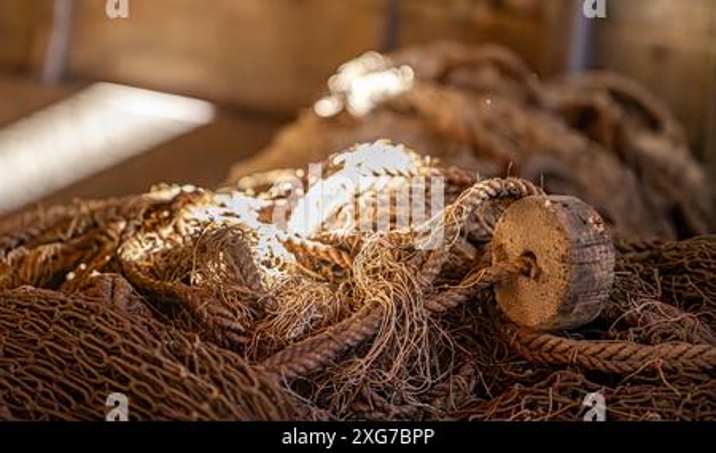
<question>What's the distance to the rope seen at <326, 345> from the camera position (meters)? Round it.</question>
<answer>1.4 metres</answer>
<question>depth from camera for the twisted rope seen at <478, 283>
I need it in meters. Round it.</question>
<answer>1.4 metres</answer>
